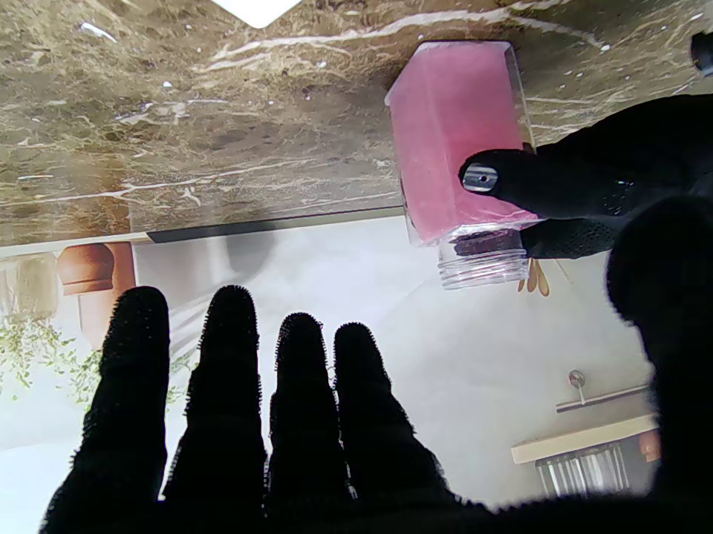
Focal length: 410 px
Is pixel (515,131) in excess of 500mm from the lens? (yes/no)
no

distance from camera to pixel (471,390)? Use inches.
28.9in

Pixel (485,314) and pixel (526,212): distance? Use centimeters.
58.1cm

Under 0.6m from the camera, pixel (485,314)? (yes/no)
no

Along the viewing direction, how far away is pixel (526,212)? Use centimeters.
21.3cm

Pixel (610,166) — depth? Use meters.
0.198m

